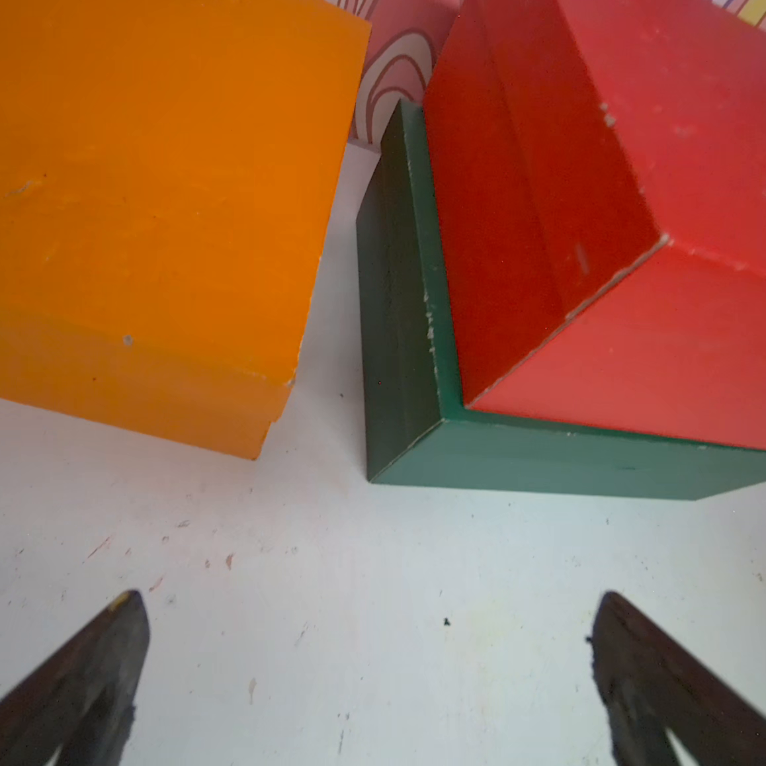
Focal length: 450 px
gripper lateral delta to the green shoebox @ x=436, y=444: Right: 1.6 in.
claw alignment to the orange box @ x=31, y=169: Left: 6.1 in / up: 2.8 in.
forward distance from the gripper tips along the tool axis to the orange box @ x=31, y=169: 6.4 in.
sensor-to-green shoebox @ x=436, y=444 distance: 9.7 in.
